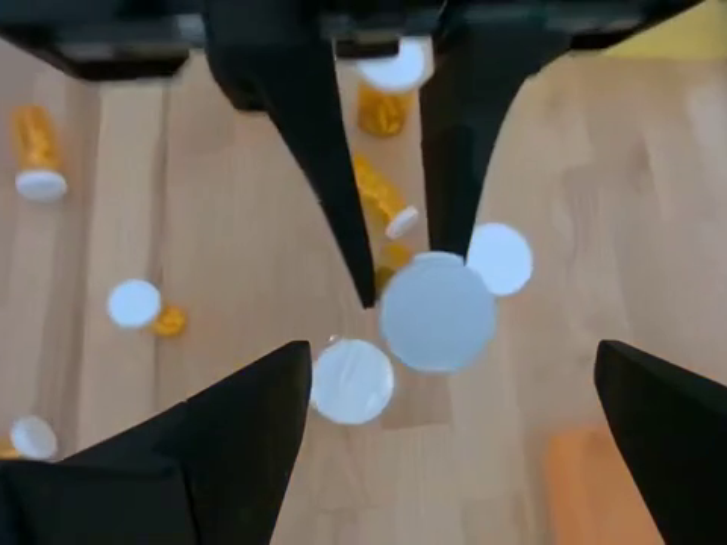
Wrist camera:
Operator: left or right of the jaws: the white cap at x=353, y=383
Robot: left
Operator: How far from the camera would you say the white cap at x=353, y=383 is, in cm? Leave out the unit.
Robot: 26.2
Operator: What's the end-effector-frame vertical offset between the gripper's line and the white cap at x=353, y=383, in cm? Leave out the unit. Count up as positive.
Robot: -9.1
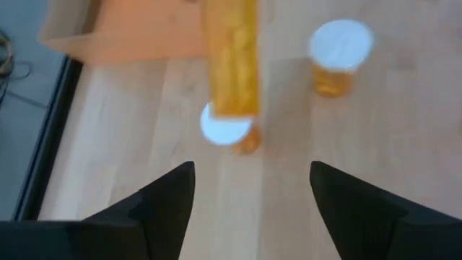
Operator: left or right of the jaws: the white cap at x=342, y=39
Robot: right
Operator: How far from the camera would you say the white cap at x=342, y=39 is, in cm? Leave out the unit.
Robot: 18.4
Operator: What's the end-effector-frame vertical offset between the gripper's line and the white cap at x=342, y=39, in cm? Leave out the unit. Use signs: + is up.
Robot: +6.2
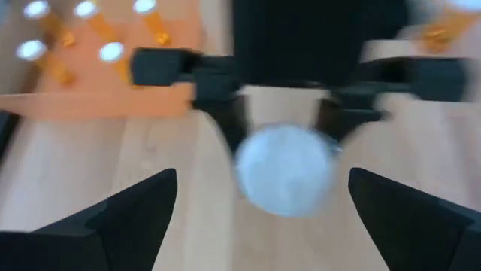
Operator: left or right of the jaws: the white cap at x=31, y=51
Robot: left
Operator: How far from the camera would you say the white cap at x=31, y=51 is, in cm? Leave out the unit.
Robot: 29.0
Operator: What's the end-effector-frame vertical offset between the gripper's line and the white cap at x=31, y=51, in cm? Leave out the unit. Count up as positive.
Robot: +5.4
